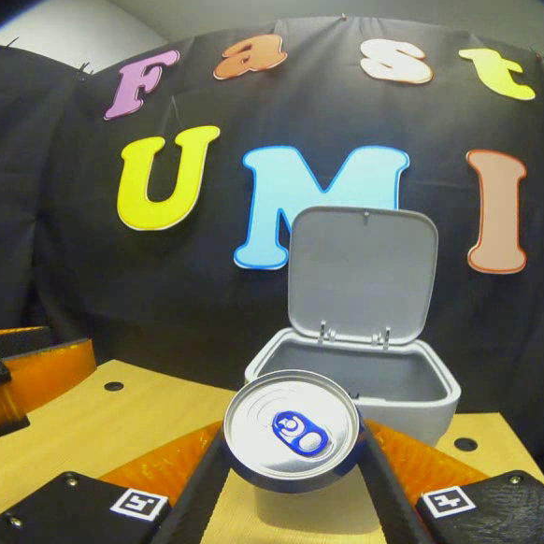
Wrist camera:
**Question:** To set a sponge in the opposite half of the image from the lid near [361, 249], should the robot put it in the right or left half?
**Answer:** Left

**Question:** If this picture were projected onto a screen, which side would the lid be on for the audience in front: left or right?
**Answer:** Right

